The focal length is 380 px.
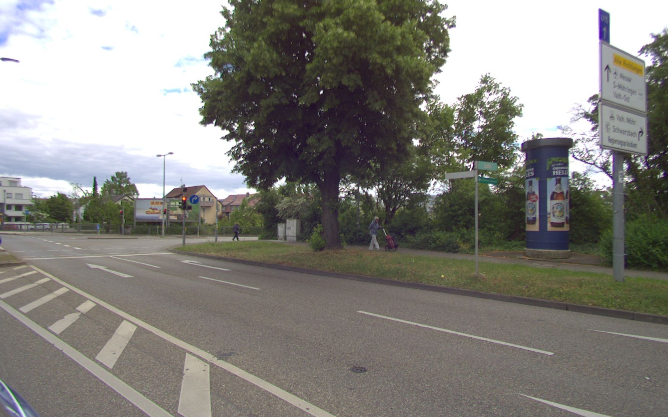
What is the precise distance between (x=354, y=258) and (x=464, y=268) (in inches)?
137

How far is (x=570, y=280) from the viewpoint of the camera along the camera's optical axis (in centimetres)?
818

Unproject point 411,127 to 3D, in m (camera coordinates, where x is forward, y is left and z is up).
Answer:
(13.59, -2.73, 2.78)

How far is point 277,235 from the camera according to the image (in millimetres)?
26370

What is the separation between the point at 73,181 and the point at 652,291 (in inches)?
2148

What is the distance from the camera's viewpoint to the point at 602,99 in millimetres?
7813

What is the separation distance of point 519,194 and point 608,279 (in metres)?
10.5

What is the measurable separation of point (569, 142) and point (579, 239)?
4451 mm

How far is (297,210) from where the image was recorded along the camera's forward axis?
83.9 ft

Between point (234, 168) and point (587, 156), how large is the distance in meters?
13.4

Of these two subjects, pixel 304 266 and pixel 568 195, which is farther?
pixel 568 195

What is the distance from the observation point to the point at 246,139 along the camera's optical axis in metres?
15.0

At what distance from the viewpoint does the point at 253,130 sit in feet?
51.2

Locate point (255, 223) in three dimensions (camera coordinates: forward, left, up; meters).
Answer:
(48.71, 10.17, -1.94)

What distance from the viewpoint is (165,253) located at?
55.4 ft

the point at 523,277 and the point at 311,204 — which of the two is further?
the point at 311,204

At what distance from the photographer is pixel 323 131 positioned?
12.9 metres

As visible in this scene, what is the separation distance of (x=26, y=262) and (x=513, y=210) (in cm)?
1897

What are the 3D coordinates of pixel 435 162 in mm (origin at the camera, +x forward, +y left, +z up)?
(18478, -4859, 2155)

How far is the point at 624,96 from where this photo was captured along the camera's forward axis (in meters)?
8.24

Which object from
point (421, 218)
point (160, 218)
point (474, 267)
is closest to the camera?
point (474, 267)

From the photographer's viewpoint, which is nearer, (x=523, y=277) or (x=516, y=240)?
(x=523, y=277)

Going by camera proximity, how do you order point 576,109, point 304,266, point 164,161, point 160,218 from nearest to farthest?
point 304,266
point 576,109
point 164,161
point 160,218
